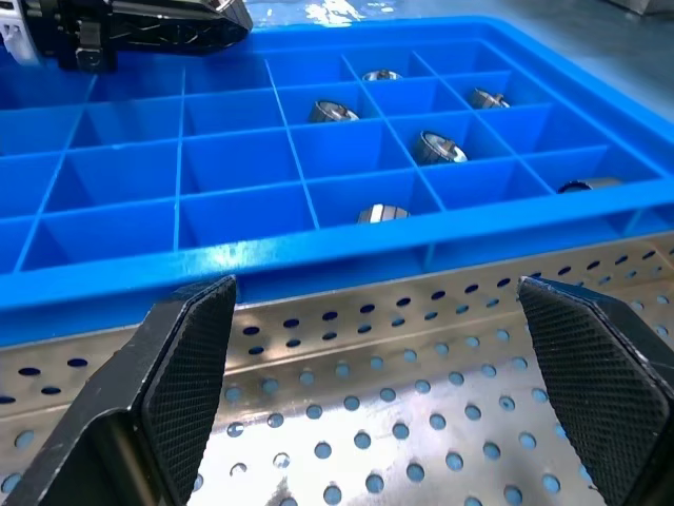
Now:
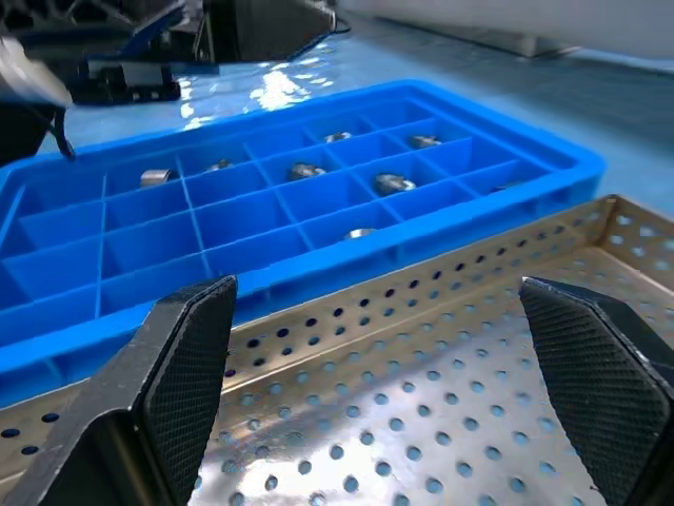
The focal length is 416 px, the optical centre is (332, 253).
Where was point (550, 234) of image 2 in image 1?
[633, 259]
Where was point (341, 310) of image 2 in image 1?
[334, 314]
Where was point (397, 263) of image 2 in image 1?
[421, 265]
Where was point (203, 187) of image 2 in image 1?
[203, 111]
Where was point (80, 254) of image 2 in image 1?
[33, 172]
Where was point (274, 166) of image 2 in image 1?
[296, 99]
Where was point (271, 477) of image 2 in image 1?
out of view
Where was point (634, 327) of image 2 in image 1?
on the gripper
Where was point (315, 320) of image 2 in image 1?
[296, 323]
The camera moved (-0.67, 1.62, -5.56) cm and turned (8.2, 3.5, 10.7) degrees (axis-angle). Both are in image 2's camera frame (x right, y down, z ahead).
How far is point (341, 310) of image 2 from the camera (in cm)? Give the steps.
Match in image 1: (334, 314)
Lens distortion: small
Corrected for the turn = (334, 314) rotated by (-8.2, -3.5, -10.7) degrees = (326, 377)
Shift in y = 377 - 310 = 67 px
Pixels from centre = 377 - 253 = 124 px
Depth = (focal length × move down - pixels from centre × move ahead) / shift = (416 × 1.62 - 124 × (-5.56)) / 67 = (673.92 - (-689.44)) / 67 = 1363.36 / 67 = 20.3 cm
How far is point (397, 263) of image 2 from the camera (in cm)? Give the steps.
Match in image 1: (421, 265)
Lens distortion: small
Corrected for the turn = (421, 265) rotated by (-8.2, -3.5, -10.7) degrees = (402, 310)
Shift in y = 310 - 263 = 47 px
Pixels from centre = 310 - 253 = 57 px
Depth = (focal length × move down - pixels from centre × move ahead) / shift = (416 × 1.62 - 57 × (-5.56)) / 47 = (673.92 - (-316.92)) / 47 = 990.84 / 47 = 21.1 cm
